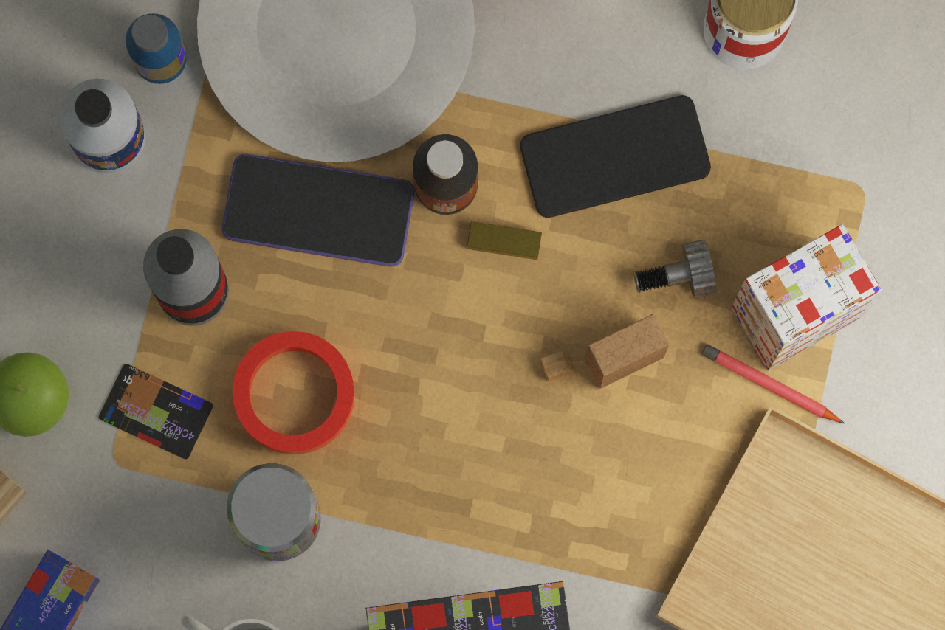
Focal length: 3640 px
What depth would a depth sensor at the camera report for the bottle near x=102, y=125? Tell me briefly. The bottle near x=102, y=125 sits about 10.0 ft away.
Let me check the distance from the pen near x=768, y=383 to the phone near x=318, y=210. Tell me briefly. Best guess: 1.4 ft.
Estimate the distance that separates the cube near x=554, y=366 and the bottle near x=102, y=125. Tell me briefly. Roughly 1.4 ft.
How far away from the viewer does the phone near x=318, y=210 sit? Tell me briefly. Its depth is about 10.4 ft.
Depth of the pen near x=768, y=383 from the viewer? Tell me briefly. I'd estimate 10.3 ft.
